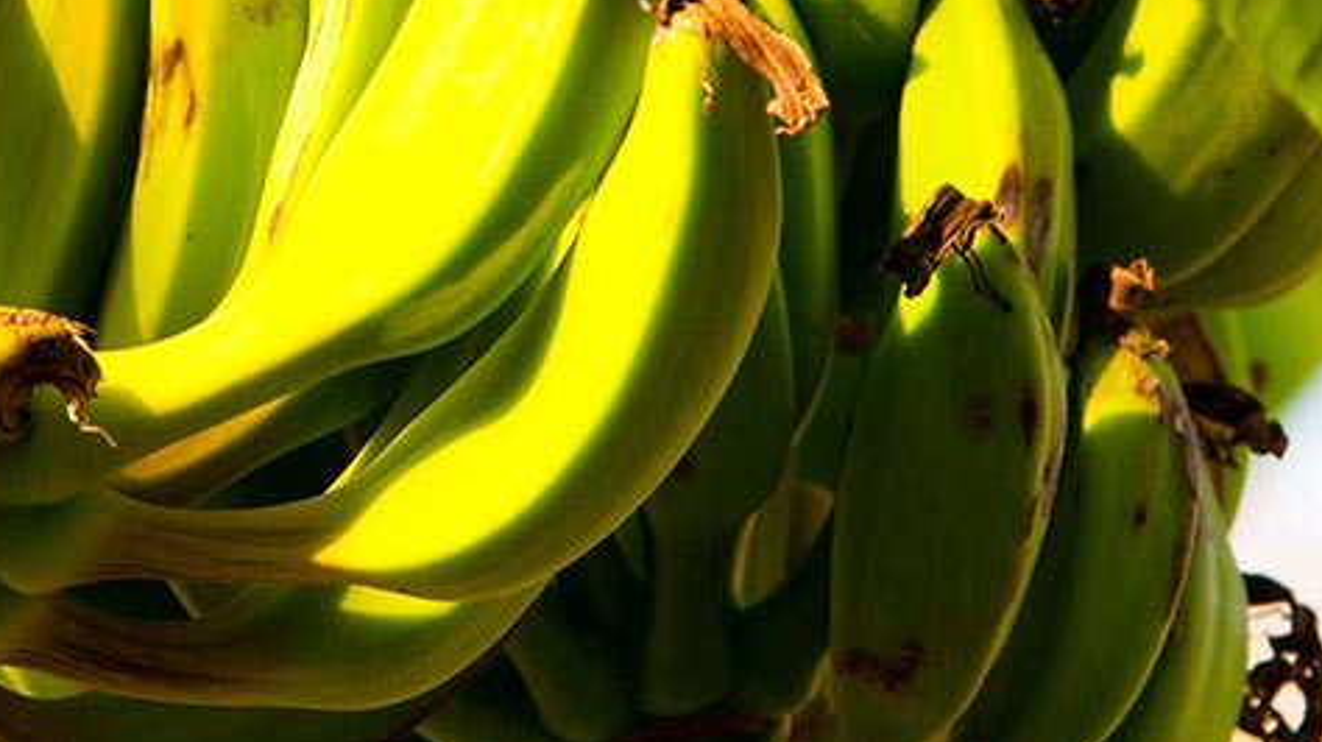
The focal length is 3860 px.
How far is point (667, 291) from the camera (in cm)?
61.1
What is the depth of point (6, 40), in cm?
69.6
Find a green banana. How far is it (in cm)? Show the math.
Location: (520, 394)
Endpoints: (18, 587), (771, 193)
Size in pixels = sqrt((771 - 18)**2 + (587 - 193)**2) = 850 px
Physical size ~ 13.5 cm
Distance = focal length * physical size / size in pixels = 3860 * 13.5 / 850 = 61.3 cm
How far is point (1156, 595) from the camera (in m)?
0.736
